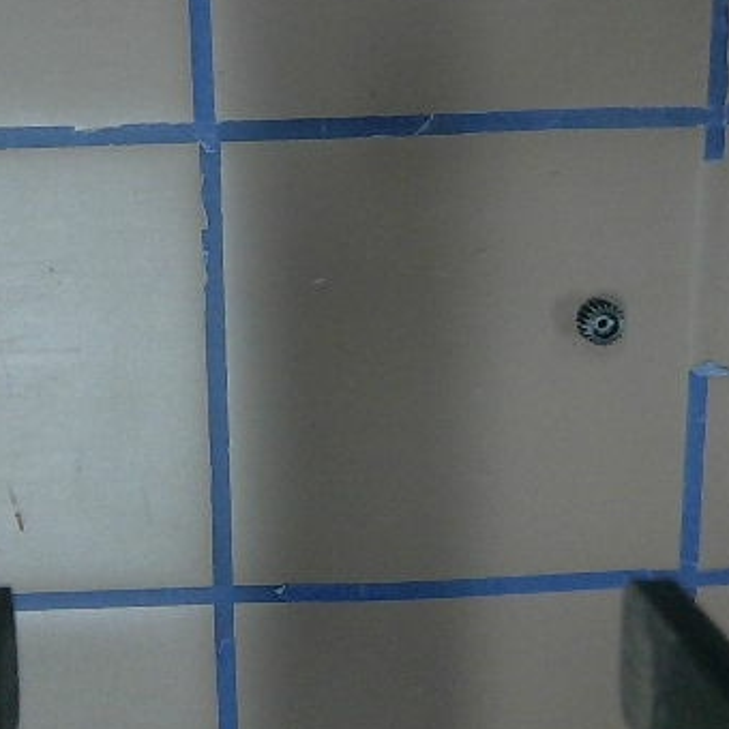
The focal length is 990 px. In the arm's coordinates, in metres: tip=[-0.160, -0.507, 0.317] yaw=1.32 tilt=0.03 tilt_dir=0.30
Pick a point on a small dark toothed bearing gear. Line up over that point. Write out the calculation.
Small dark toothed bearing gear: at (599, 316)
Spot straight below the gripper: (254, 270)
Error right in the image ≈ 0.167 m
Error up in the image ≈ -0.025 m
Image right, in the arm's axes = (cos(yaw), sin(yaw)) = (cos(1.32), sin(1.32)) = (0.248, 0.969)
Image up, in the arm's axes = (-sin(yaw), cos(yaw)) = (-0.969, 0.248)
Move = error right × image right + error up × image up = 0.167 × (0.248, 0.969) + (-0.025) × (-0.969, 0.248) = (0.066, 0.156) m
New position = tip + move = (-0.160, -0.507) + (0.066, 0.156) = (-0.094, -0.351) m
Distance to move = √(0.066² + 0.156²) = 0.169 m
Already lined up (within 0.02 m)? 0.169 ≥ 0.02, so no
